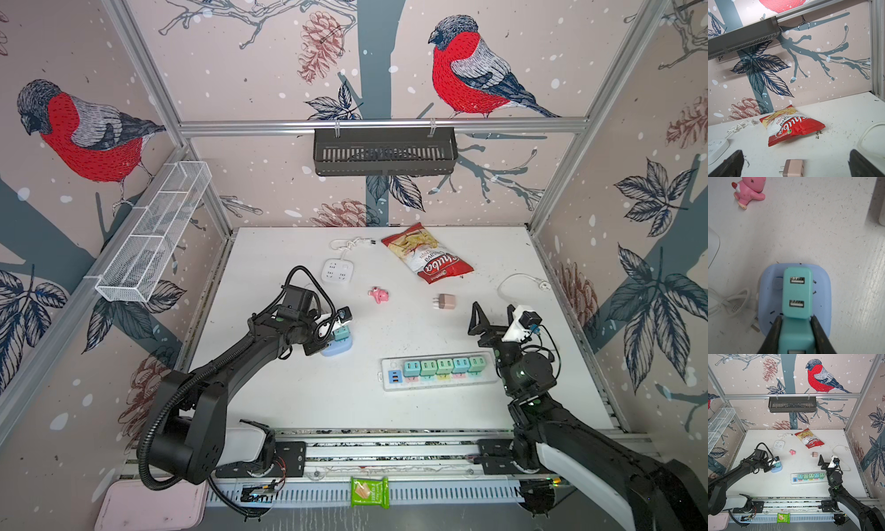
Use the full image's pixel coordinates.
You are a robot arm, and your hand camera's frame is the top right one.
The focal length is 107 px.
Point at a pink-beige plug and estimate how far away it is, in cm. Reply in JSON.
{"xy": [793, 170], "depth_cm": 25.6}
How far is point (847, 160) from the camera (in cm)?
27.0
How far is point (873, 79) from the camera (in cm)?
54.0
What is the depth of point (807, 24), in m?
0.50
